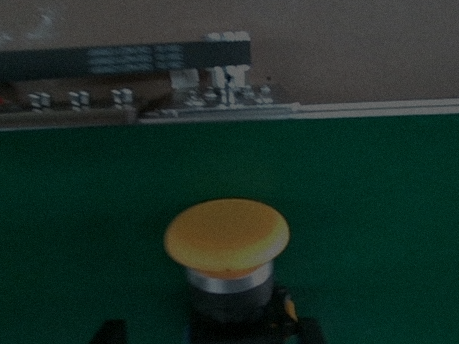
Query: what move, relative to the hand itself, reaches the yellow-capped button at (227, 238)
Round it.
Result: Head 0.01 meters right, 0.04 meters up and 0.02 meters back.
